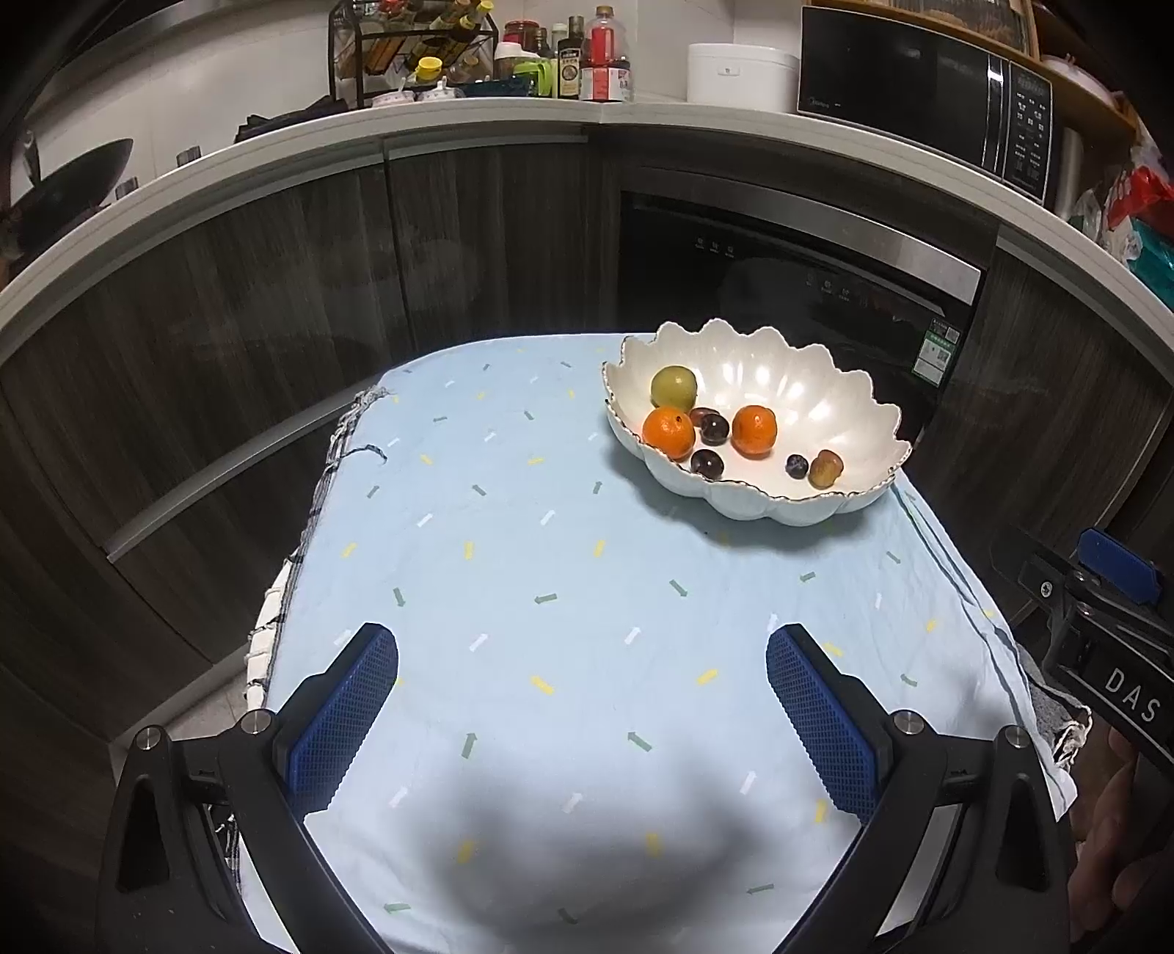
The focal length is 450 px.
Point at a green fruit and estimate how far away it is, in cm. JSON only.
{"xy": [673, 387], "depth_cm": 41.0}
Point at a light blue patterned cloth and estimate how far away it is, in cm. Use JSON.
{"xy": [514, 551], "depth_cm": 32.5}
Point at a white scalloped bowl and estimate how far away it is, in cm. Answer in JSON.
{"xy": [822, 412], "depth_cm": 42.0}
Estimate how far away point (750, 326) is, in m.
0.631
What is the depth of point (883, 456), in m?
0.332
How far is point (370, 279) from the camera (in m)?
0.510
